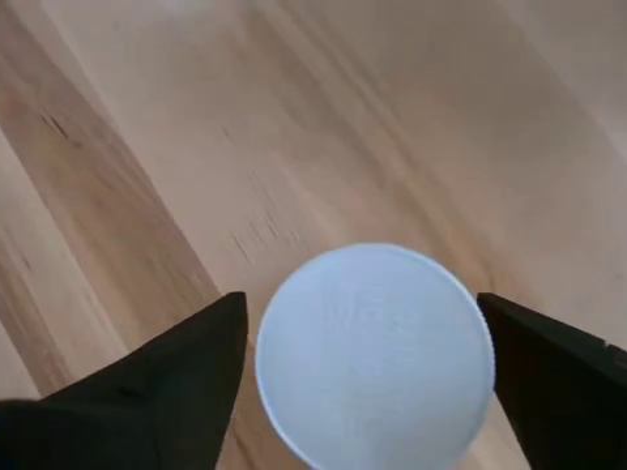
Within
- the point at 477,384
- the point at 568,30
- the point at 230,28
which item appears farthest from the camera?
the point at 230,28

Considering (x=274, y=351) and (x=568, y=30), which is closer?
(x=274, y=351)

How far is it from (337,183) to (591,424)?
0.099 metres

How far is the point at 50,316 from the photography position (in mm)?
170

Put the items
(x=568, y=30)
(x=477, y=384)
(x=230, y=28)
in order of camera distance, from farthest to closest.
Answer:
1. (x=230, y=28)
2. (x=568, y=30)
3. (x=477, y=384)

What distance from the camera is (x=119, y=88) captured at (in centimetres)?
16.5

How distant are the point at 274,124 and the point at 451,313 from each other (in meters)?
0.101

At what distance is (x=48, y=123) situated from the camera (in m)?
0.172

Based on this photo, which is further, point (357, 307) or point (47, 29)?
point (47, 29)

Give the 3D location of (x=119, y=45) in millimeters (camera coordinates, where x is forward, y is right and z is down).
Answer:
(166, -75, -74)

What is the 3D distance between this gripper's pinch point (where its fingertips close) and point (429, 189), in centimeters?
5.1

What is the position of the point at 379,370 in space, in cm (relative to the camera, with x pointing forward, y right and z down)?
(7.5, 1.2, 2.4)

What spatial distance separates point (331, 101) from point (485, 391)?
4.20 inches

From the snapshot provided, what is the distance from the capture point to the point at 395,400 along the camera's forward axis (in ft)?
0.242

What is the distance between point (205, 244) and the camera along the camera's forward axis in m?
0.156

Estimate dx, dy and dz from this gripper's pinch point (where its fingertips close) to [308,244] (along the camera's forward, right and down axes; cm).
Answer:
(3.8, -1.6, -1.6)

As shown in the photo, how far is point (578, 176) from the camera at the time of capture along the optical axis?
128 millimetres

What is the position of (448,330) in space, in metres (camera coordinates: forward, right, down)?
(0.074, 0.024, 0.017)

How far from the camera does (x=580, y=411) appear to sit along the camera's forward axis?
68 millimetres

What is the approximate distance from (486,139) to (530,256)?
0.040 m

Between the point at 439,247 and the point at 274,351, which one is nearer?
the point at 274,351

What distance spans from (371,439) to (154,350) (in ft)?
0.134

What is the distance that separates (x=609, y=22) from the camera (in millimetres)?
126

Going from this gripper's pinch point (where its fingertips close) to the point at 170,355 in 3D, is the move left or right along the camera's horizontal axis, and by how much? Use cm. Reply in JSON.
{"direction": "left", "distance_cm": 3.8}

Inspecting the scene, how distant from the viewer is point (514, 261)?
0.131 metres

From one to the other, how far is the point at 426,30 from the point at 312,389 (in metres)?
0.121

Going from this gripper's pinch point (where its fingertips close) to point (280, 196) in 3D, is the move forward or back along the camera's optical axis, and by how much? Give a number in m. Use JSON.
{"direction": "forward", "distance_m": 0.041}
